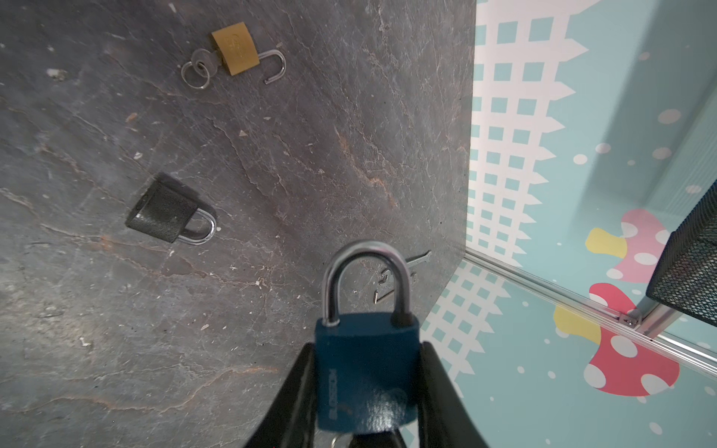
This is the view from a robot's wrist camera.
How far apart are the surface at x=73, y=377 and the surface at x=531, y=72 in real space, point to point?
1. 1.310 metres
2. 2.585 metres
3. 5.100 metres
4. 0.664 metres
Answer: 4. 0.664 metres
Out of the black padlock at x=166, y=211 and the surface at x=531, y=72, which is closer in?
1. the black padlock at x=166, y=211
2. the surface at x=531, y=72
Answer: 1. the black padlock at x=166, y=211
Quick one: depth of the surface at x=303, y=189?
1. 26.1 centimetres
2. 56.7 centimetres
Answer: 1. 26.1 centimetres
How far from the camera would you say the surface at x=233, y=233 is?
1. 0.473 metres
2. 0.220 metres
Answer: 2. 0.220 metres
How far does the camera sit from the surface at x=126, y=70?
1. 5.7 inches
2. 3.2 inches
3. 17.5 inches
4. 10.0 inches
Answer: 1. 5.7 inches
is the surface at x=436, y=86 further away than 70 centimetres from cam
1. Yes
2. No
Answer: 2. No
